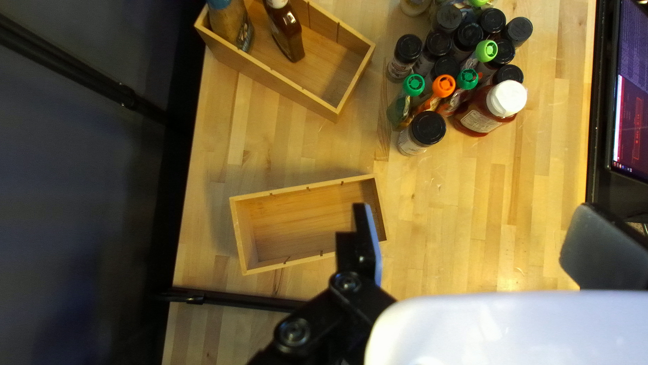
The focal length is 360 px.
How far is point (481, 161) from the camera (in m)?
0.685
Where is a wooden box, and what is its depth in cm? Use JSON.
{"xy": [289, 219], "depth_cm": 67.0}
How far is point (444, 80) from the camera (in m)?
0.538
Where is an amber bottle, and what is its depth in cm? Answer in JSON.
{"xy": [284, 22], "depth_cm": 56.6}
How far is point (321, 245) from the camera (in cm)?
66.7
